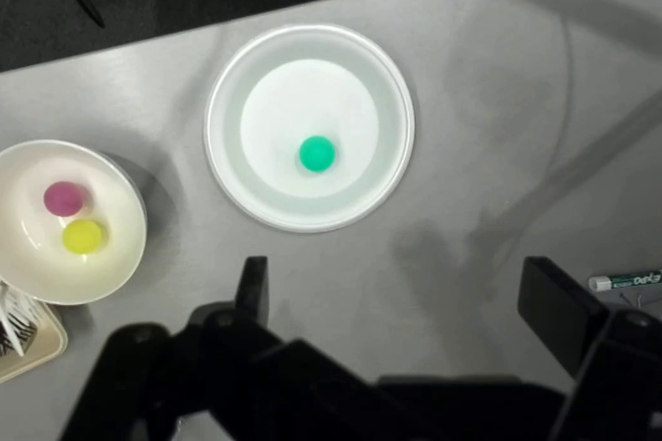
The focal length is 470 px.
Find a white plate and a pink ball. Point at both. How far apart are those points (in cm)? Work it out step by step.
White plate: pixel (228, 186), depth: about 51.8 cm
Pink ball: pixel (64, 198), depth: about 50.1 cm
Gap across the image: about 17.4 cm
Depth gap = 51.8 - 50.1 = 1.7 cm
Total distance = sqrt(gap across the image^2 + depth gap^2) = sqrt(17.4^2 + 1.7^2) = 17.5 cm
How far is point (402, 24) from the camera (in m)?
0.495
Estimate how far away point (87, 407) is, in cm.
8.7
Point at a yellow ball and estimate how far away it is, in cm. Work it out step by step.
Pixel: (82, 237)
Opposite edges: (84, 219), (84, 254)
Size in the image = 254 - 219 = 35 px
Physical size: about 4.0 cm
Depth = focal length * physical size / size in the image = 470 * 4.0 / 35 = 53.7 cm
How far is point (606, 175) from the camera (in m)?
0.543
